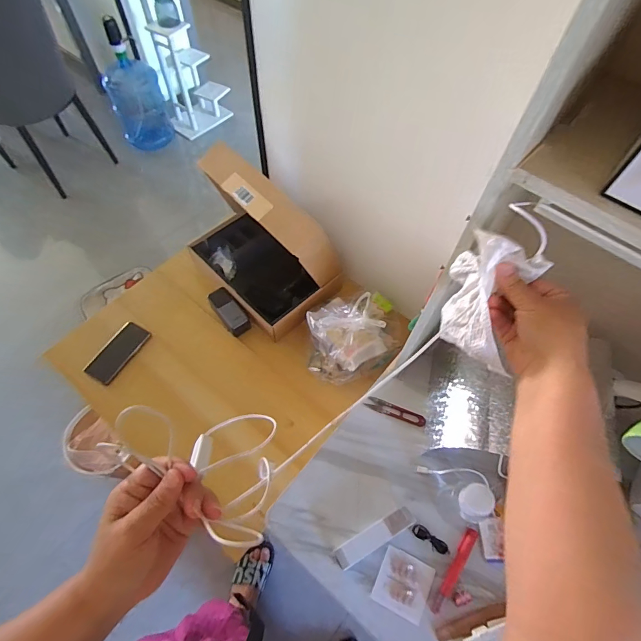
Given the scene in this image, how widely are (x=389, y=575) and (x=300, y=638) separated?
719mm

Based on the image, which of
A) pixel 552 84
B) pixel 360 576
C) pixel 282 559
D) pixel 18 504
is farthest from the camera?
pixel 18 504

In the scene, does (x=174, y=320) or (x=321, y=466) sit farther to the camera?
(x=174, y=320)

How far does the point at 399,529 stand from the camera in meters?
0.604

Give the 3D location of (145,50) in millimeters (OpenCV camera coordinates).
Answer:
(-909, -1407, 2003)

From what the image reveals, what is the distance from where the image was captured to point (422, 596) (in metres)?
0.581

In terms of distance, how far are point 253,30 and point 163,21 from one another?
4.970ft

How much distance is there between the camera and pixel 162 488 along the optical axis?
0.313 metres

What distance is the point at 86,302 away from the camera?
135.7 cm

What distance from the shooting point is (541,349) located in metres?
0.340

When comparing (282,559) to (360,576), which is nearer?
(360,576)

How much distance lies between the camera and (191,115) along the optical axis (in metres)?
2.214

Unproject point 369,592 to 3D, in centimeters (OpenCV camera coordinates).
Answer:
(7.4, 41.1, 58.2)

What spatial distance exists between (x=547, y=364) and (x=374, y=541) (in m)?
0.417

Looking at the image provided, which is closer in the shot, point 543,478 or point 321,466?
point 543,478

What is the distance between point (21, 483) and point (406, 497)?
1465 mm

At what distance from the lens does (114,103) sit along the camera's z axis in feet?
6.623

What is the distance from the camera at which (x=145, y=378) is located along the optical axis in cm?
94.0

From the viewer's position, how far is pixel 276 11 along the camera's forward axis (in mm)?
731

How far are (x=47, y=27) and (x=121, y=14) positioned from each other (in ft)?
1.277

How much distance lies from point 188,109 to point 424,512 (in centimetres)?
236.1

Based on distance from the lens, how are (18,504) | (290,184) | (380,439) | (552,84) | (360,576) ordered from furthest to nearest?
(18,504), (290,184), (380,439), (360,576), (552,84)

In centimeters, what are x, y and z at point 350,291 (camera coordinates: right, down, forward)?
(8.2, -8.0, 104.8)
